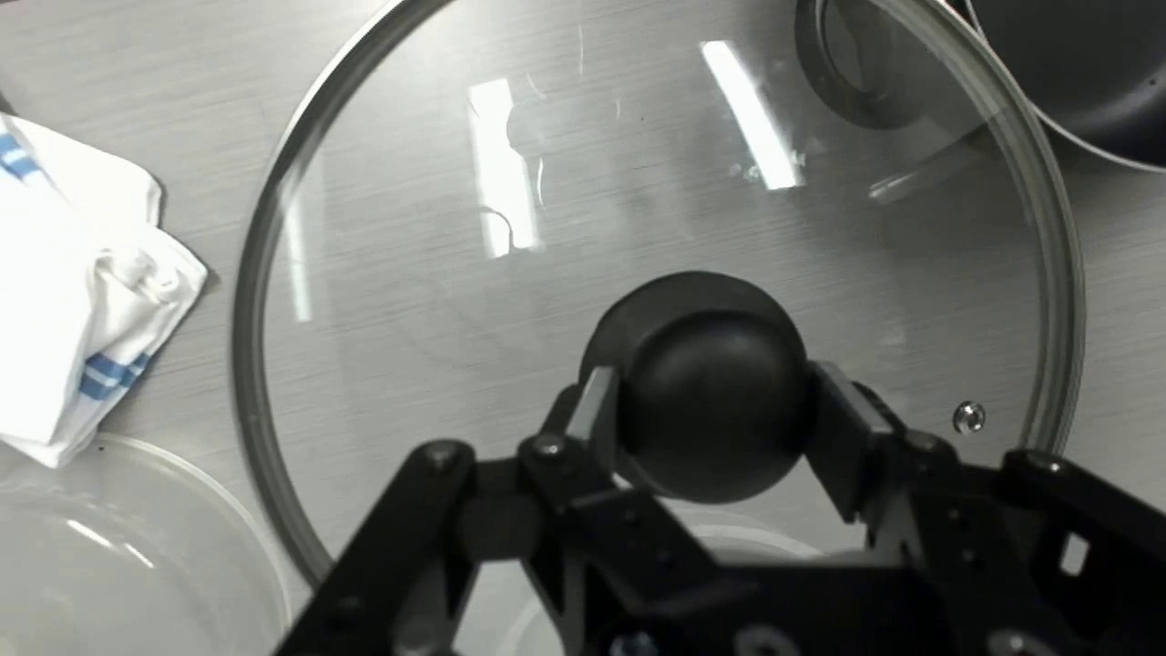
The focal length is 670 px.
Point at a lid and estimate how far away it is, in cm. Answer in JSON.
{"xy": [544, 153], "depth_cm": 38.1}
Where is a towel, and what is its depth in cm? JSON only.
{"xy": [103, 279], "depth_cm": 35.2}
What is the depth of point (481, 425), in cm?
41.7
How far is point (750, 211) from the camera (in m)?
0.39
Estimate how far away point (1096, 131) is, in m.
0.36
